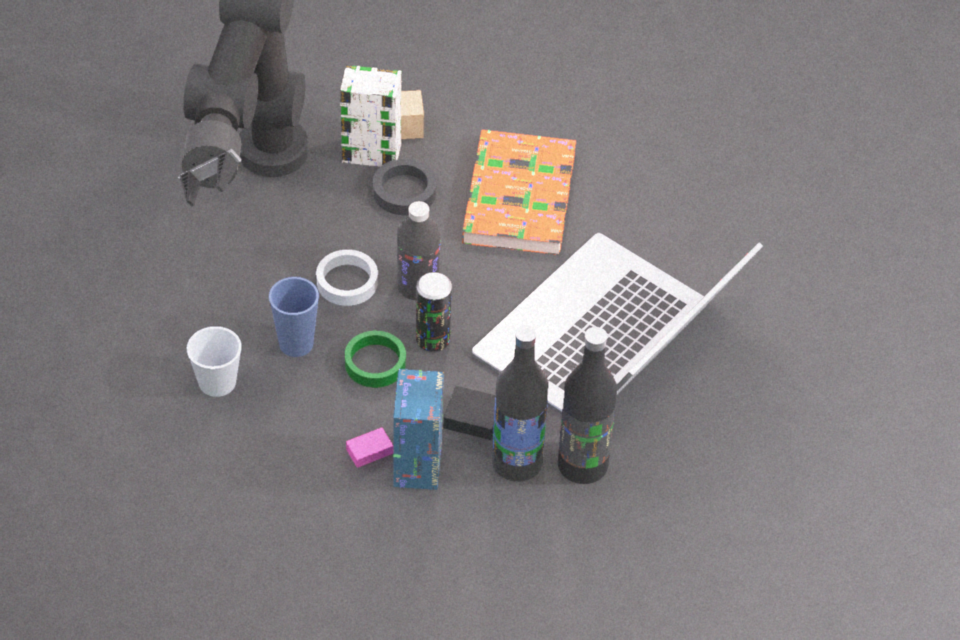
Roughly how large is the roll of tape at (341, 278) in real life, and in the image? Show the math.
Actual size ≈ 9.3 cm
Opposite edges: (317, 278), (376, 278)
Size in the image = 376 − 317 = 59 px
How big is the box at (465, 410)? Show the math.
Actual size ≈ 7.1 cm
Opposite edges: (448, 406), (493, 417)
Size in the image = √((493 − 448)² + (417 − 406)²) = 46 px
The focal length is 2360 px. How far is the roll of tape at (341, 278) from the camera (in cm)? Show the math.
Distance = focal length × actual size ÷ size in the image = 2360 × 9.3 ÷ 59 = 372.0 cm
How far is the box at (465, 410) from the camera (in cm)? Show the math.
Distance = focal length × actual size ÷ size in the image = 2360 × 7.1 ÷ 46 = 364.3 cm
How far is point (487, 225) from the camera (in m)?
3.78
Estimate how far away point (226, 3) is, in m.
3.56
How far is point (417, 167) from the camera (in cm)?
386.8
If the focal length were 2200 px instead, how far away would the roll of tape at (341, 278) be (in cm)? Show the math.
Distance = focal length × actual size ÷ size in the image = 2200 × 9.3 ÷ 59 = 346.8 cm
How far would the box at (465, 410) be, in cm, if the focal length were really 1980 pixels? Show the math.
Distance = focal length × actual size ÷ size in the image = 1980 × 7.1 ÷ 46 = 305.6 cm
